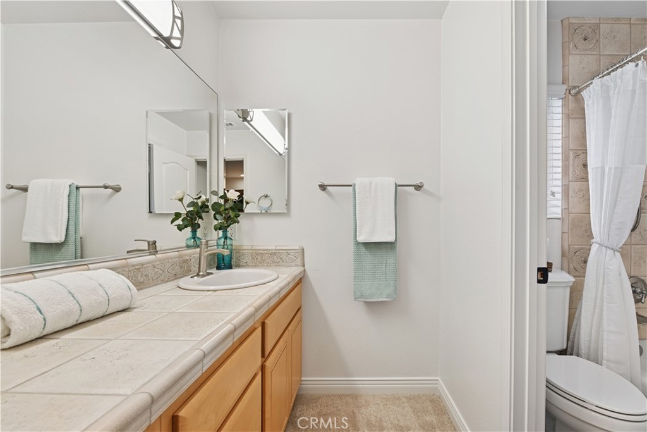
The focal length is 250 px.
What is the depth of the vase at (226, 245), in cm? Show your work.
Edges: (224, 229), (224, 270)
Real size ≈ 24.8 cm
Apparent size = 270 - 229 = 41 px
Depth = focal length × real size / apparent size = 250 × 24.8 / 41 = 151.2 cm
